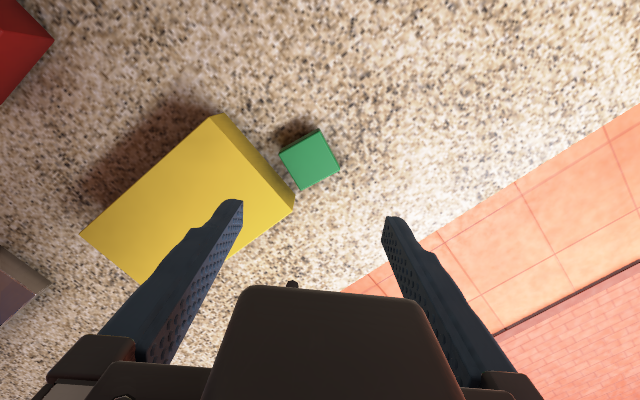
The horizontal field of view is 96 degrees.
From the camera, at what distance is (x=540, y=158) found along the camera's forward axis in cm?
30.3

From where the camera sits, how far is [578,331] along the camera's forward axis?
1619 mm

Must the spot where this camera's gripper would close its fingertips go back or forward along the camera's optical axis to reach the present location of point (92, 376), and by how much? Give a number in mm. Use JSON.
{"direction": "back", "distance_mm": 108}

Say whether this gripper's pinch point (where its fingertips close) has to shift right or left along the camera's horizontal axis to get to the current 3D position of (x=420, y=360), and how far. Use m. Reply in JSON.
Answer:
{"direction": "right", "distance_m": 0.017}

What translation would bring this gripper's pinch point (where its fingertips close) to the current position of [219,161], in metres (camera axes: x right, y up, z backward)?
(-0.085, 0.046, -0.087)

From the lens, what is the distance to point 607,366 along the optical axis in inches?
67.83

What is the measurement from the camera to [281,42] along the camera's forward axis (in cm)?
26.2

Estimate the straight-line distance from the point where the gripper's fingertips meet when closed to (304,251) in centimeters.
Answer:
18.1

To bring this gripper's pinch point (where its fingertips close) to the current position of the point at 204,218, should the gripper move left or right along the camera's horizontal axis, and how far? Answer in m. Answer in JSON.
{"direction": "left", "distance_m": 0.106}

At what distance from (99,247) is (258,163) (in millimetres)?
179

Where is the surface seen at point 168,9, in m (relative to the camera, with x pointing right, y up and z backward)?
(-0.131, 0.165, -0.251)

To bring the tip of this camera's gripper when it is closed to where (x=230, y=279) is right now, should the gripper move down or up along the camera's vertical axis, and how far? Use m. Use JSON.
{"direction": "down", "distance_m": 0.085}

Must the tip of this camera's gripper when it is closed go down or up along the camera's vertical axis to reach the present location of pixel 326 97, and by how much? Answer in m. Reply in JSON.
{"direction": "up", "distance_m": 0.111}

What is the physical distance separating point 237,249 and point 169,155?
0.351 feet

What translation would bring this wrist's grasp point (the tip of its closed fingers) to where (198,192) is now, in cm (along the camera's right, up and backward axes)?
(-10.8, 1.9, -9.8)

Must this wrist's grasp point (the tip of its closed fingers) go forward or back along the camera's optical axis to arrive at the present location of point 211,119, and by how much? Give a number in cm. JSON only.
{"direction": "forward", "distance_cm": 7.5}

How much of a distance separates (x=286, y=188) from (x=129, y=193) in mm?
144

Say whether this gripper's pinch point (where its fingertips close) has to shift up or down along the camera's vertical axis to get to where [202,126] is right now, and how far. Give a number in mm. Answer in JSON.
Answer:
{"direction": "up", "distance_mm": 74}

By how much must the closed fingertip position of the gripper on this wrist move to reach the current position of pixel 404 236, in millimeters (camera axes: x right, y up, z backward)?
(45, -6, 24)

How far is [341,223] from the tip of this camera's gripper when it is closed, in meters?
0.164
